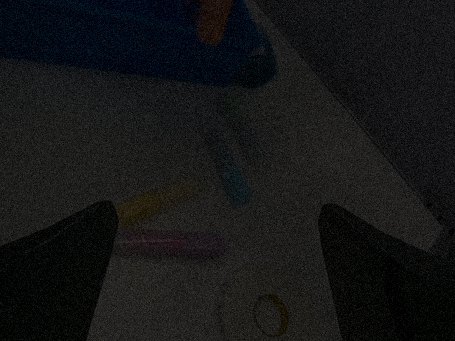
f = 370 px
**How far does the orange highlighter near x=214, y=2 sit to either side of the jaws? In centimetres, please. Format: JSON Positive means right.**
{"right_cm": -0.9}

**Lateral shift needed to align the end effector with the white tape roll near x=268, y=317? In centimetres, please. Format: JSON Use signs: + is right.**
{"right_cm": 4.5}

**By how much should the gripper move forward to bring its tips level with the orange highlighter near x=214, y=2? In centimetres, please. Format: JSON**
{"result_cm": 23.2}

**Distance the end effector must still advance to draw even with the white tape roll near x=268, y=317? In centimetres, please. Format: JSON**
{"result_cm": 4.2}

